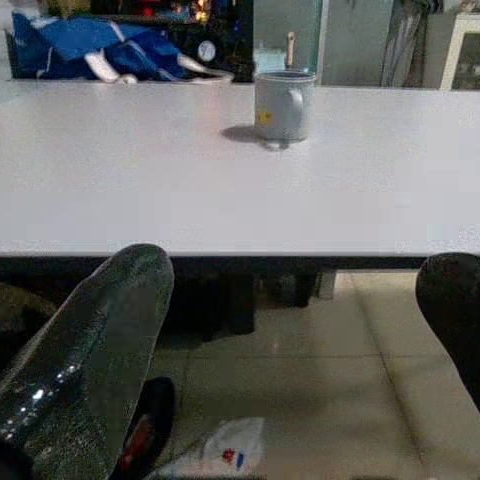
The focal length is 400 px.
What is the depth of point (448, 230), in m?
0.33
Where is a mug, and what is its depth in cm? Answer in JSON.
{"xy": [283, 92], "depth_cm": 49.2}
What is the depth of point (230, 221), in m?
0.33
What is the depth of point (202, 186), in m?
0.39
